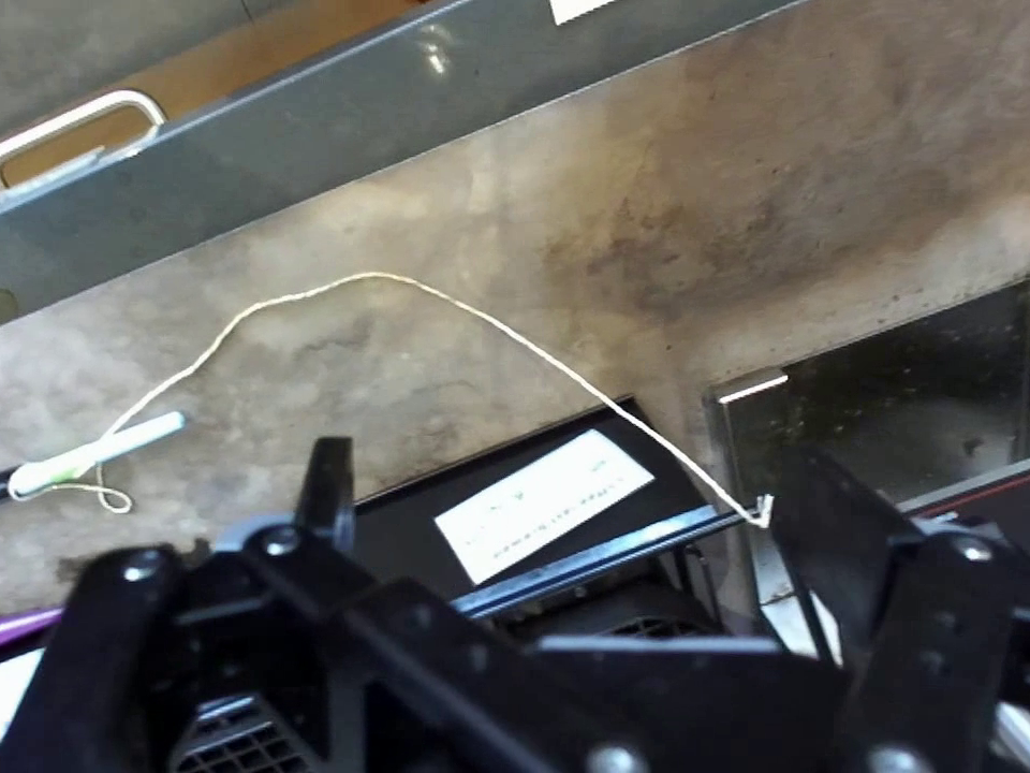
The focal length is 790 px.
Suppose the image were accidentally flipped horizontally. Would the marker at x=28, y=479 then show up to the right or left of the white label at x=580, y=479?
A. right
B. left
A.
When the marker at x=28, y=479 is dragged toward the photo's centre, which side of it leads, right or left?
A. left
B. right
B.
